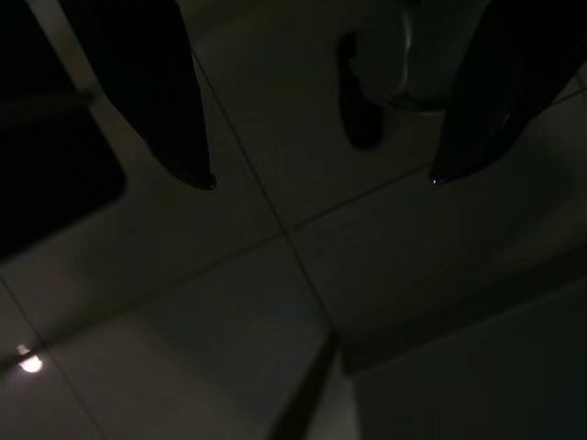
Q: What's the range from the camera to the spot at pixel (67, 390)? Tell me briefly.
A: 824mm from the camera.
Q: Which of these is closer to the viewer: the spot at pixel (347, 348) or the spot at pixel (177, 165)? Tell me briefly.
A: The spot at pixel (177, 165) is closest.
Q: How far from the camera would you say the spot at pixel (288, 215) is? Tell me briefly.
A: It's 691mm away.
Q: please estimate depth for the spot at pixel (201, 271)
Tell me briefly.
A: I'd estimate 736mm.
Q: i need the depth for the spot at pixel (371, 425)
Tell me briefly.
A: Roughly 527mm.
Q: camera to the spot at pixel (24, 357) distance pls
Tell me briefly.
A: Close to 815mm.
